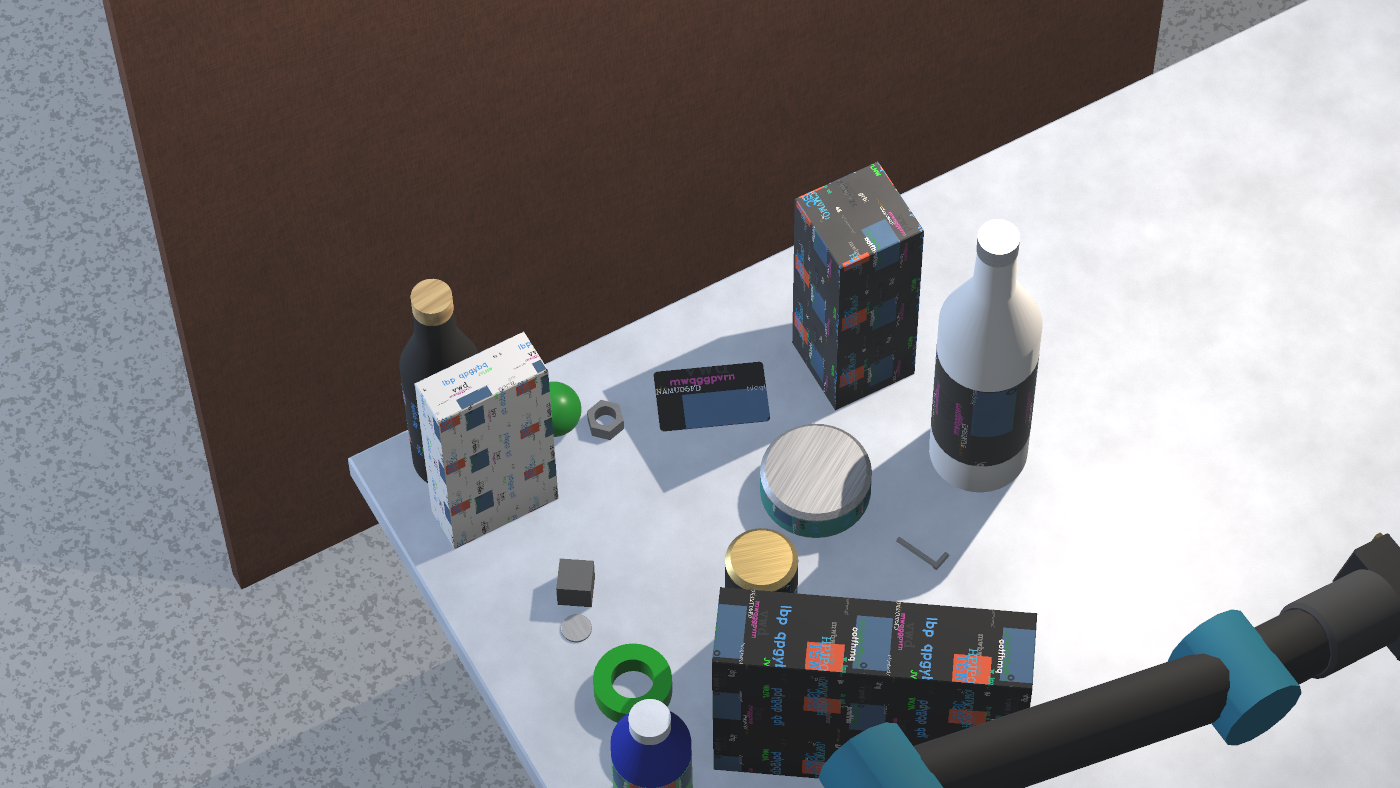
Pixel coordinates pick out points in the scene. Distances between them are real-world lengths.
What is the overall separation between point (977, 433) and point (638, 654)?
302mm

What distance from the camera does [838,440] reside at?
3.13 meters

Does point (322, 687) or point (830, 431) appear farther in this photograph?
point (322, 687)

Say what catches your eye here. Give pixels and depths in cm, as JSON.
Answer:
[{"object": "box", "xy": [856, 674], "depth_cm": 287.8}, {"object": "bottle", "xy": [986, 369], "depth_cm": 299.5}]

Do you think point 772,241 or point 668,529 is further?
point 772,241

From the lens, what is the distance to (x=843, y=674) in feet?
9.45

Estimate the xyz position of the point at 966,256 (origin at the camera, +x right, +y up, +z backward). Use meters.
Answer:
(0.211, 0.109, -3.261)

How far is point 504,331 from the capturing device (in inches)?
152.90

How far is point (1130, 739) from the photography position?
8.967 ft

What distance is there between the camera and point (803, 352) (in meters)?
3.20

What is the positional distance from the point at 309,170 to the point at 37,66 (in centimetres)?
92.1

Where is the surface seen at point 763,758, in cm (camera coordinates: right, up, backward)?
(4.6, -26.7, -300.8)

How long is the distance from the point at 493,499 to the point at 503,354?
0.497 feet

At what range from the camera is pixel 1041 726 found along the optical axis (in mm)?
2698

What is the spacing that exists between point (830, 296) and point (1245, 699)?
49.0 centimetres

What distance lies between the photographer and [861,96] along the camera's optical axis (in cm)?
388.0

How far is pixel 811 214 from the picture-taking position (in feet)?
9.96
